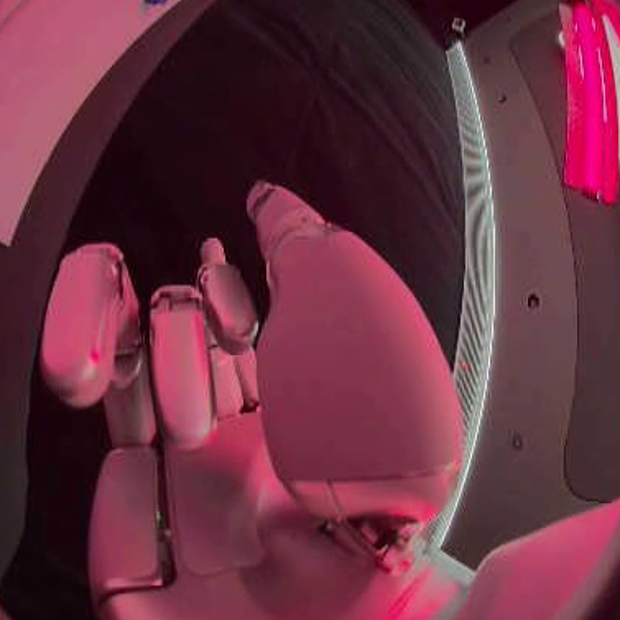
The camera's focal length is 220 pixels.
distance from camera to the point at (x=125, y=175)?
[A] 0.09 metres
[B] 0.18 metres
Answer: B
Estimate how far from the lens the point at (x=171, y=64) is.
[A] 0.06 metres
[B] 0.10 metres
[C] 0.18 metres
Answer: C
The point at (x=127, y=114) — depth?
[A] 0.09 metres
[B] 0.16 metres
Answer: B
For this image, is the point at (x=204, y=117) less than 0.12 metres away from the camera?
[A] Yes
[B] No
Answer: B
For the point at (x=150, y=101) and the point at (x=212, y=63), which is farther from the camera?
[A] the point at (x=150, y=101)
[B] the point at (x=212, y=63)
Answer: B
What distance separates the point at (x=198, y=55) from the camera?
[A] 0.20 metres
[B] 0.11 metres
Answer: A
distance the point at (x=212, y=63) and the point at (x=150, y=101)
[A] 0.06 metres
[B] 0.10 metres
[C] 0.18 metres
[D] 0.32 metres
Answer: B
